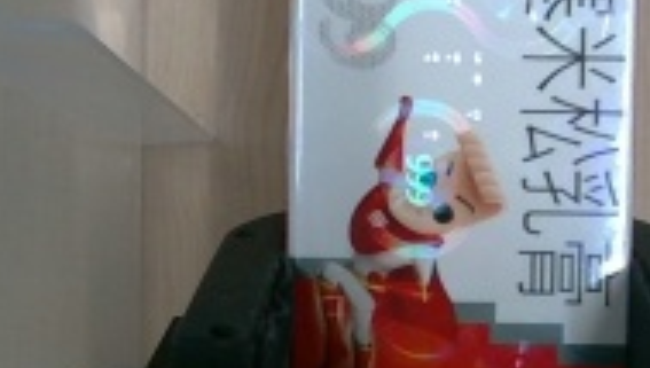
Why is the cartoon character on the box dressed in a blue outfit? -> The outfit is red, not blue.
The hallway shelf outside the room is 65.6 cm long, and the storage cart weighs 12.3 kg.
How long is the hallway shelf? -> The hallway shelf is 65.6 cm long.
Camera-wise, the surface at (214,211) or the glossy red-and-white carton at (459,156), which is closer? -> the glossy red-and-white carton at (459,156)
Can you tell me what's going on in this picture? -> A shiny box with a cartoon animal figure and large Chinese characters sits by black gripper parts, with a light wood-look surface behind it.
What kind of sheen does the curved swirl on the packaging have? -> A rainbow, holographic sheen.
